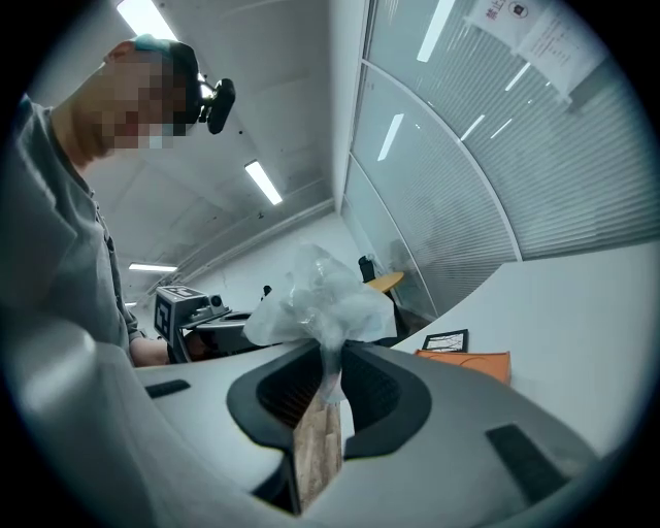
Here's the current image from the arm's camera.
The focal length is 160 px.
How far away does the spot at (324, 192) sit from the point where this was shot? Roughly 3875 mm from the viewpoint.
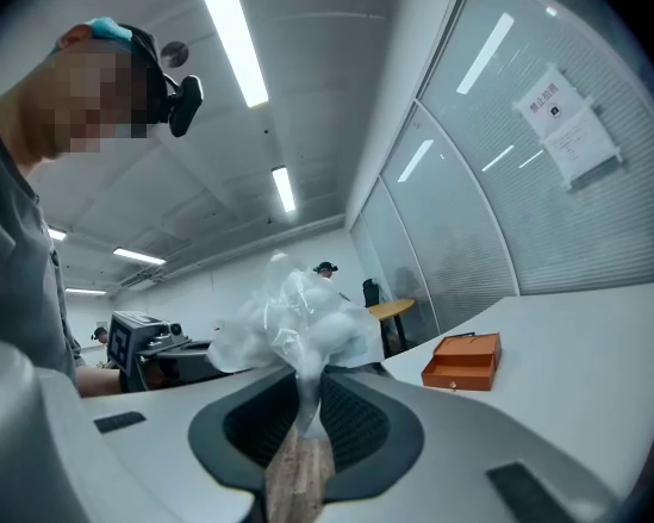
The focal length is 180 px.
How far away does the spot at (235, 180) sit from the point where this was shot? Roughly 3098 mm from the viewpoint.
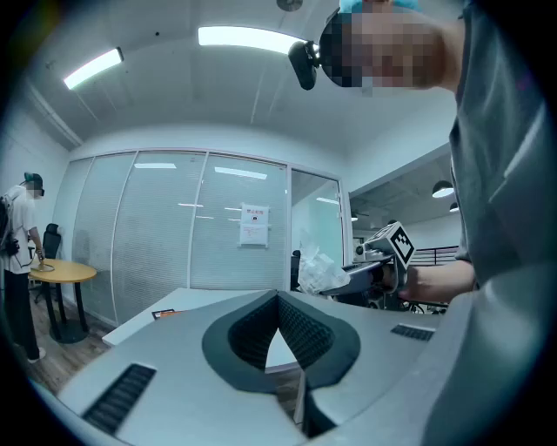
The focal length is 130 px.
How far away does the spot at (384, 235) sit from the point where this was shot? Roughly 190 mm from the viewpoint.
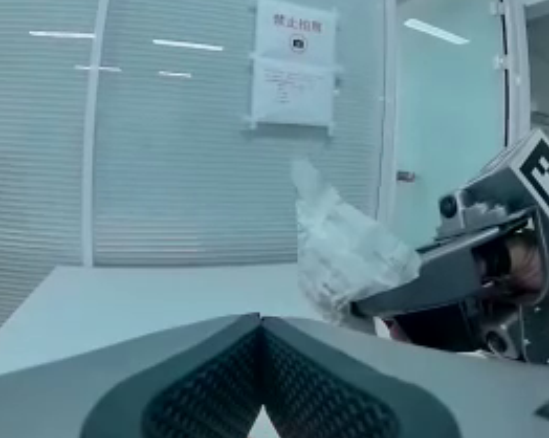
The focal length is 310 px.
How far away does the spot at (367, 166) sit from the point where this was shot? Roughly 1221 mm from the viewpoint.
